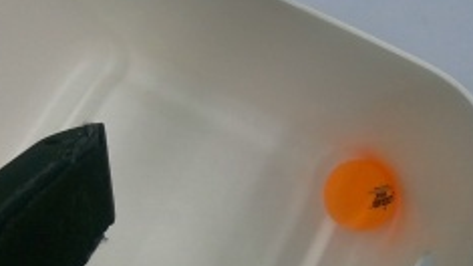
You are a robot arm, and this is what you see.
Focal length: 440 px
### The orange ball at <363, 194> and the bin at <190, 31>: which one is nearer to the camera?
The bin is closer to the camera.

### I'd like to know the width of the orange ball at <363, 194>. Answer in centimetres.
My estimate is 4.4 centimetres.

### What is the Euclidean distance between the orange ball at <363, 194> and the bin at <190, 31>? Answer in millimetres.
approx 137 millimetres

